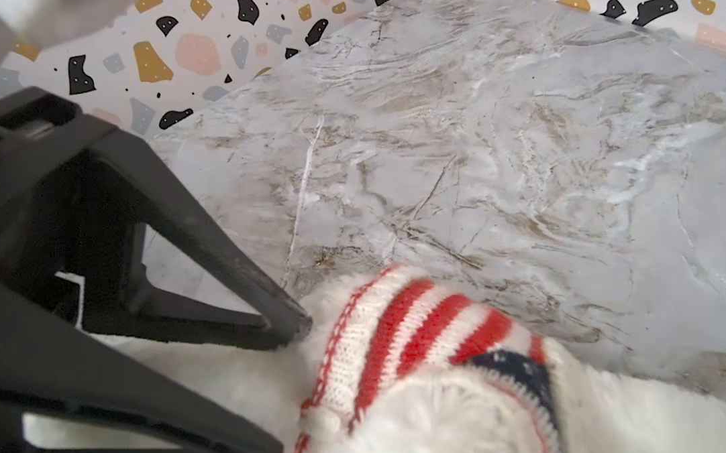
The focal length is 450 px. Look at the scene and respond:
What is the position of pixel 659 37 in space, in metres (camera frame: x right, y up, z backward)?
(0.343, 0.203, -0.524)

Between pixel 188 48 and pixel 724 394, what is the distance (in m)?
0.680

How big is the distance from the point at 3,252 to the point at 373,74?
0.520m

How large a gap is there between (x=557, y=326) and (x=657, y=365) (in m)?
0.065

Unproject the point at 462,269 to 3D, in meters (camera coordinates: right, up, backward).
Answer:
(0.082, -0.034, -0.364)

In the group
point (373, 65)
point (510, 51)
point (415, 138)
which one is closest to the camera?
point (415, 138)

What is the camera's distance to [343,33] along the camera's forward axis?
68.2 cm

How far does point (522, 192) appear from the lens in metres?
0.405

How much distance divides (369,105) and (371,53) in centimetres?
11.7

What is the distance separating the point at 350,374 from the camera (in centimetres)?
13.3

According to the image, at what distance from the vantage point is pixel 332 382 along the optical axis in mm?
135

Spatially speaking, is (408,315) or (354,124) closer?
(408,315)

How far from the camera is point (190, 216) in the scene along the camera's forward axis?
14.0 centimetres

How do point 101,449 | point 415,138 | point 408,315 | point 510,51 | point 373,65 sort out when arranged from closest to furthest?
point 101,449
point 408,315
point 415,138
point 510,51
point 373,65

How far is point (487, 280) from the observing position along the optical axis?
35.1cm

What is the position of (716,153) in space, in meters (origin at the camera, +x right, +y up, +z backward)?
(0.313, 0.060, -0.389)

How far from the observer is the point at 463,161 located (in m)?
0.448

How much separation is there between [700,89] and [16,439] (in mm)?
567

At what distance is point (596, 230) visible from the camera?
36.1 cm

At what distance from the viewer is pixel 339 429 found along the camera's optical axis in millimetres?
127

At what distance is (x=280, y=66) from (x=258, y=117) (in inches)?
4.29

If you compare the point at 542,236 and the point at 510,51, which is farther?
the point at 510,51

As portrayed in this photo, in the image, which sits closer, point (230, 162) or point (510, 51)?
point (230, 162)
